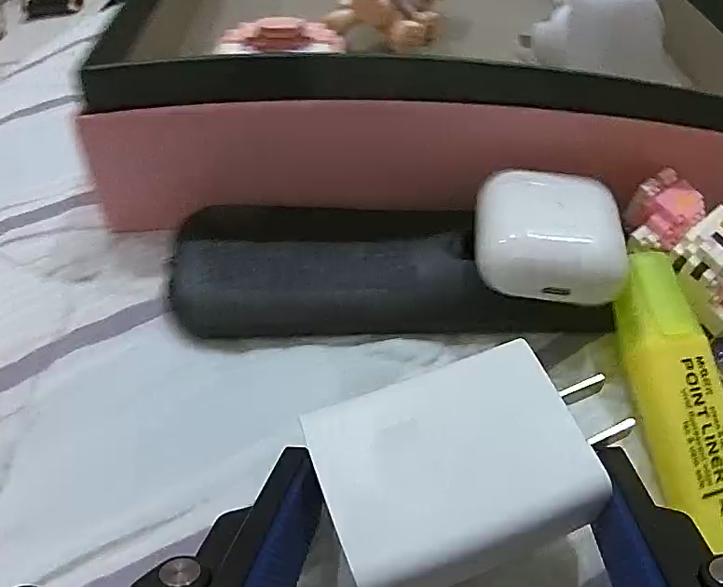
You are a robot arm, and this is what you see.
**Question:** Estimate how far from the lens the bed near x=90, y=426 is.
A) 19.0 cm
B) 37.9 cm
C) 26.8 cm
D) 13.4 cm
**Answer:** D

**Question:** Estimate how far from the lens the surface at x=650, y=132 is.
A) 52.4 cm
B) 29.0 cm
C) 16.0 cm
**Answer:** C

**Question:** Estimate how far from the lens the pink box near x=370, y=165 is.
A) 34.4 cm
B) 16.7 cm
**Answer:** B

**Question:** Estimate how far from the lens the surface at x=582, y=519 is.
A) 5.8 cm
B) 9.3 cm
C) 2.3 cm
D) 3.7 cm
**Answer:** B

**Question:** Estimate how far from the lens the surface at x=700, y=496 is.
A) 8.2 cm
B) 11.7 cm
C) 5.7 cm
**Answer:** B

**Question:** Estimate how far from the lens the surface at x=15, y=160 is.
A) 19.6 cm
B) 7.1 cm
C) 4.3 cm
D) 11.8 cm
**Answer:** A

